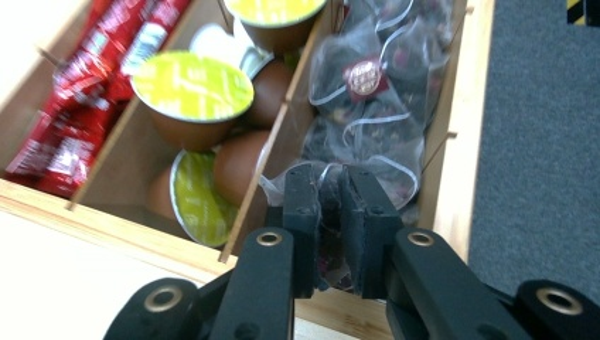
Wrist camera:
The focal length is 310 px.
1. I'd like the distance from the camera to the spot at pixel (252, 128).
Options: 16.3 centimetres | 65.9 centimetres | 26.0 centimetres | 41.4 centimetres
16.3 centimetres
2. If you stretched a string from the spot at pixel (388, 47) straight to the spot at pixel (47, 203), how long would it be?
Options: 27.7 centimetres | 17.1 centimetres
17.1 centimetres
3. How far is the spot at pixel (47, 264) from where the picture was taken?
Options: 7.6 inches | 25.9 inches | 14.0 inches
7.6 inches
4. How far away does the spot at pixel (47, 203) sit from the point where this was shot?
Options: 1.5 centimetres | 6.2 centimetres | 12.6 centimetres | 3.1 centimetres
12.6 centimetres
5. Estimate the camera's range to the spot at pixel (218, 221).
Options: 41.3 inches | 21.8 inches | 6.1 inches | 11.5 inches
6.1 inches
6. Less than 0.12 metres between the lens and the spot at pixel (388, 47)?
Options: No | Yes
No
